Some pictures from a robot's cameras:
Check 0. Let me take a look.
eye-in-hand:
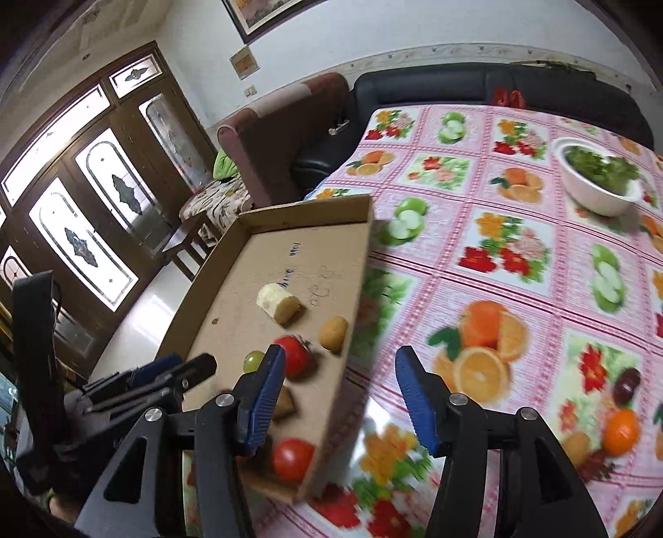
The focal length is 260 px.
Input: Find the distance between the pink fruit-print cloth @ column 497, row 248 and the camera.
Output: 220 mm
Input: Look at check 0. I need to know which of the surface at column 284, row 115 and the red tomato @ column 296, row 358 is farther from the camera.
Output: The surface at column 284, row 115
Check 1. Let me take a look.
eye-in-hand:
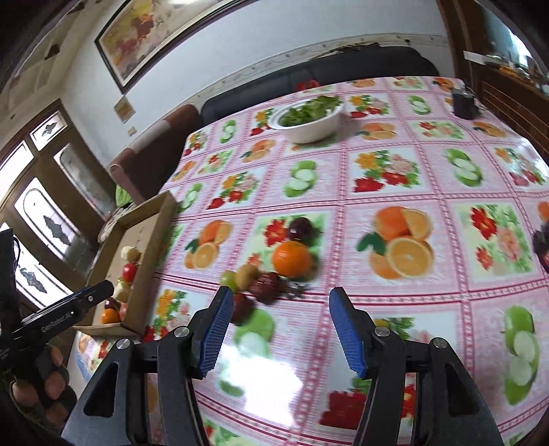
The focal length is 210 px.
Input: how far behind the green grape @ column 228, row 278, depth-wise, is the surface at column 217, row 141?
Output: 319 mm
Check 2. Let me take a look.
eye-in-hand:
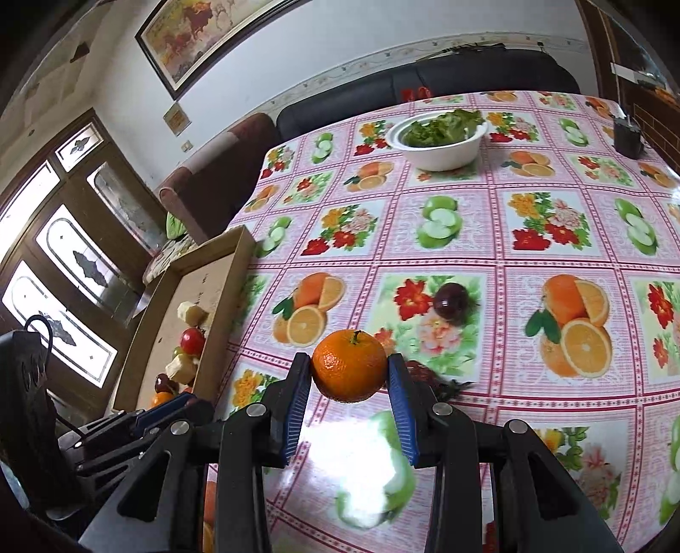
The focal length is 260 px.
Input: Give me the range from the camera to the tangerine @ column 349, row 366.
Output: 108 mm
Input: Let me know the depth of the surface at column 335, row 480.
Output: 147 mm
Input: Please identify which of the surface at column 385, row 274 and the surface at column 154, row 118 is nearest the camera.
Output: The surface at column 385, row 274
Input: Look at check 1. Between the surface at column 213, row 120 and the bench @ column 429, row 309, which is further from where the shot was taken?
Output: The surface at column 213, row 120
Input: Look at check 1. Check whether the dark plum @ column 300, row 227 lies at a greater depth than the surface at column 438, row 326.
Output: Yes
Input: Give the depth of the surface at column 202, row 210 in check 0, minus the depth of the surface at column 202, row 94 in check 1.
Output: 297 mm
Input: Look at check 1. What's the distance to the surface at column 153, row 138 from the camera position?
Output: 1235 mm
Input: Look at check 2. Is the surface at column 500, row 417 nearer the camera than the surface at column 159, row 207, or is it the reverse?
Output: The surface at column 500, row 417
